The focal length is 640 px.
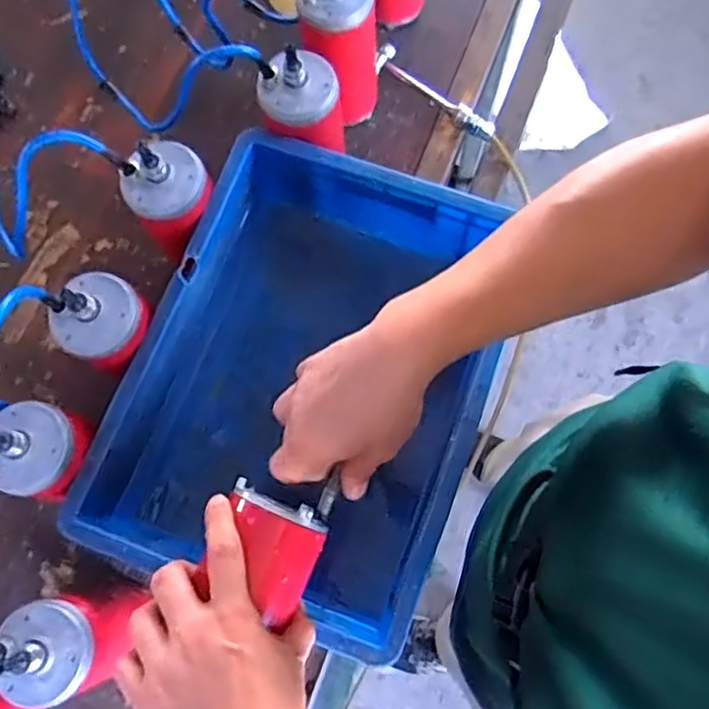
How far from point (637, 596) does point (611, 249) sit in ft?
0.63

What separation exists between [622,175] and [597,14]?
1512 millimetres

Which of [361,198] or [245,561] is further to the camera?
[361,198]

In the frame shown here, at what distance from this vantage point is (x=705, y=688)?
0.832 feet

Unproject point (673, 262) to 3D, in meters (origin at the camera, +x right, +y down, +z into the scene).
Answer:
(0.193, -0.056, 0.388)

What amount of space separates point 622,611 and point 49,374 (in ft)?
2.02

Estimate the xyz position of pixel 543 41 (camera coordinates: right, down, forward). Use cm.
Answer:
(23.1, -38.5, 78.7)

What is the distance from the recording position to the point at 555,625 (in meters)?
0.37

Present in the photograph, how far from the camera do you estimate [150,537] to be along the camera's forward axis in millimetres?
578

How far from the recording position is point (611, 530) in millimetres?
342

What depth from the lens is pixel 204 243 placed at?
58.4 cm

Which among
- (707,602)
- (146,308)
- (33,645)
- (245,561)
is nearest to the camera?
(707,602)

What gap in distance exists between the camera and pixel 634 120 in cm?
164.0

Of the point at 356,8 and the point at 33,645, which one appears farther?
the point at 356,8

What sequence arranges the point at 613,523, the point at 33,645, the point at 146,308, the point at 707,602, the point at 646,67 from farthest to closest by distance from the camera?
the point at 646,67
the point at 146,308
the point at 33,645
the point at 613,523
the point at 707,602

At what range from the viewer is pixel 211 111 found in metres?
0.76

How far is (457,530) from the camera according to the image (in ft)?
4.67

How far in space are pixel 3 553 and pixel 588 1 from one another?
1.73m

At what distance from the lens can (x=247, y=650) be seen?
0.39m

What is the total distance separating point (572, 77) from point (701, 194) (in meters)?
1.39

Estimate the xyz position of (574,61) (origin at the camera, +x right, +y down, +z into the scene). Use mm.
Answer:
(542, -724, 1581)

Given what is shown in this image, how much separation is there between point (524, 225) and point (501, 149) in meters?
0.39

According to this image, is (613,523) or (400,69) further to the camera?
(400,69)
